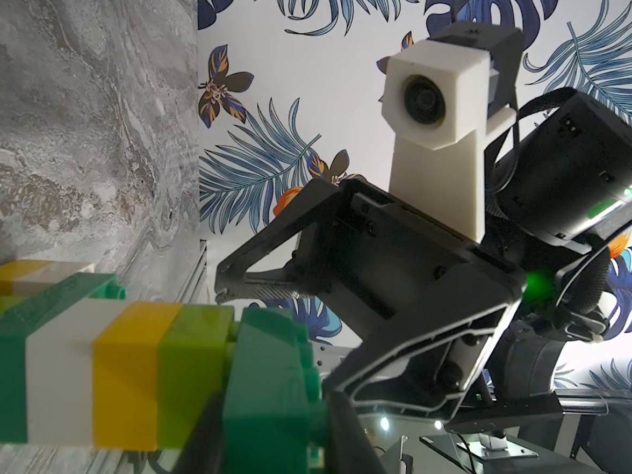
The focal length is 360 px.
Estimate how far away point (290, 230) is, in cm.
19.1
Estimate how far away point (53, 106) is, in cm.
19.9
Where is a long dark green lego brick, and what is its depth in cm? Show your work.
Pixel: (267, 399)
Edge pixels: (223, 428), (308, 428)
Apparent size = 308 − 223 = 85 px
True size ≈ 1.6 cm
Depth = focal length × true size / apparent size = 360 × 1.6 / 85 = 6.8 cm
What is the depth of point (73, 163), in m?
0.222
